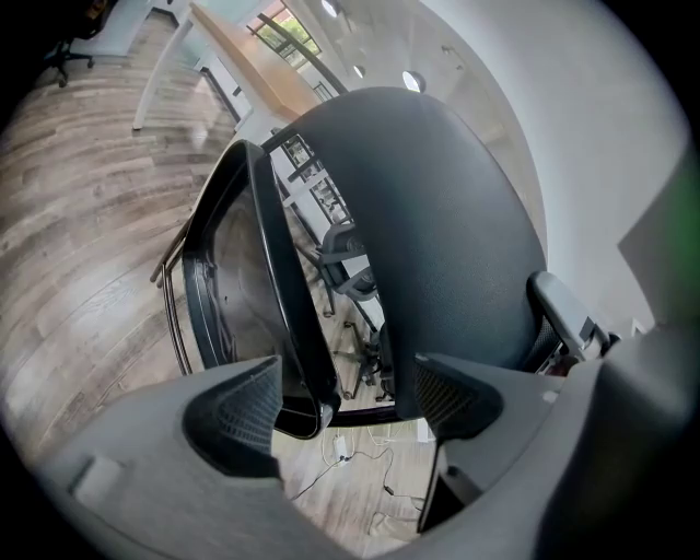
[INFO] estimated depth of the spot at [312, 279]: 1.4m.
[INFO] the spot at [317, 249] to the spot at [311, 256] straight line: 0.3m.
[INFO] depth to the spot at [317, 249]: 1.5m.
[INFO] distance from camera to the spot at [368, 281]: 1.0m.
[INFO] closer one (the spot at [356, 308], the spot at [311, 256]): The spot at [311, 256].
